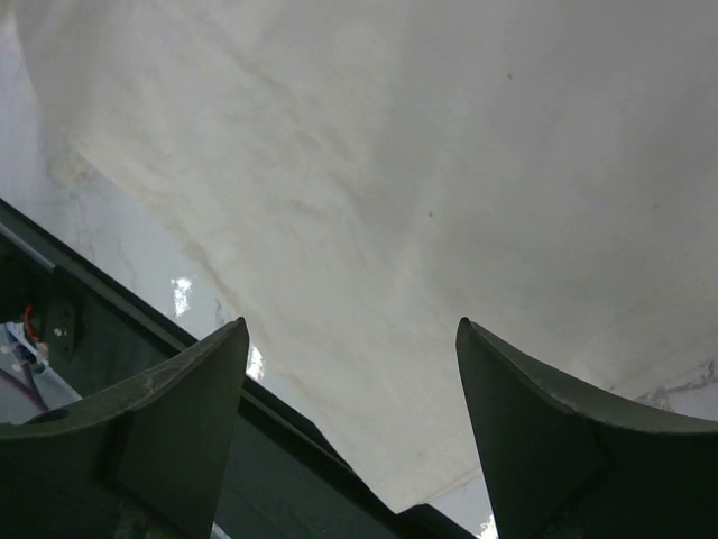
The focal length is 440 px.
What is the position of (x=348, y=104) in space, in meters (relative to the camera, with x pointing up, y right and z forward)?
(0.079, -0.004, 0.210)

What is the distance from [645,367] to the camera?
171 mm

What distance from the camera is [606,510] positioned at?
0.210ft

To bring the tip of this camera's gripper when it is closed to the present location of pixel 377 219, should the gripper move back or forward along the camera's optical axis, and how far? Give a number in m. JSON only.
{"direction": "forward", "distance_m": 0.068}

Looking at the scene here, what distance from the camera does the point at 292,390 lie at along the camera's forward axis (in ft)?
0.90

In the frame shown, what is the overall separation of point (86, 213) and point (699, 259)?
39.3 centimetres

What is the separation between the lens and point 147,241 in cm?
31.6

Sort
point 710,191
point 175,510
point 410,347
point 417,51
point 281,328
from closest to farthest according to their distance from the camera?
point 175,510 → point 710,191 → point 417,51 → point 410,347 → point 281,328

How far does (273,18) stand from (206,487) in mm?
213

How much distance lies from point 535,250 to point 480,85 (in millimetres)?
71

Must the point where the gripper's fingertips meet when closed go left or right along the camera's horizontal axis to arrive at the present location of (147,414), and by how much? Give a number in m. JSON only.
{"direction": "left", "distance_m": 0.036}

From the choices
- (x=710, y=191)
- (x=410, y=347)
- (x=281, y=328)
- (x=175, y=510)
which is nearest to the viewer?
(x=175, y=510)

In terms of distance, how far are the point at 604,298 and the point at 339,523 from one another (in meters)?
0.21

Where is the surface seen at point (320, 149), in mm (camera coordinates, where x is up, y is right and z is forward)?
(62, -19, 224)

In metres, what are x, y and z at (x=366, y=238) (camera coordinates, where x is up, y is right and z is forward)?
(0.016, 0.005, 0.222)

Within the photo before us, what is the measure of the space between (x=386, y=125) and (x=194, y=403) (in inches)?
5.92

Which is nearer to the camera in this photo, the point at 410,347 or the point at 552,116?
the point at 552,116

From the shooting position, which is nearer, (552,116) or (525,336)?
(552,116)

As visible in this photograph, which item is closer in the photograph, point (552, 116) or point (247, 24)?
point (552, 116)

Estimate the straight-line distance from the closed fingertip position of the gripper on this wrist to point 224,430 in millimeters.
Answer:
50

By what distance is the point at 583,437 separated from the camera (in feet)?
0.22

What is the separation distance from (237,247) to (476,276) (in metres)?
0.15

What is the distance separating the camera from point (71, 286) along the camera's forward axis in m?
0.38

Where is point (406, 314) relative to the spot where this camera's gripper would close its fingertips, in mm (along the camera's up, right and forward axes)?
(-2, 27, 71)

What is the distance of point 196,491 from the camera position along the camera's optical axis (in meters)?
0.10

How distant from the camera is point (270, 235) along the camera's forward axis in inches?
10.00

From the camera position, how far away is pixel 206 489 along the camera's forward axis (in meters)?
0.11
